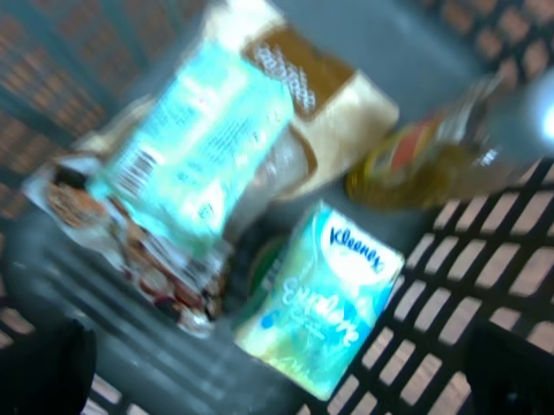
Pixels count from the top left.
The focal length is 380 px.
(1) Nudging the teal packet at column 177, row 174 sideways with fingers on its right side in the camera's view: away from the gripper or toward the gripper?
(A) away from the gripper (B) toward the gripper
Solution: (A)
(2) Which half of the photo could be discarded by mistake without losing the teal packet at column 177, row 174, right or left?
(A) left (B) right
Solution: (B)
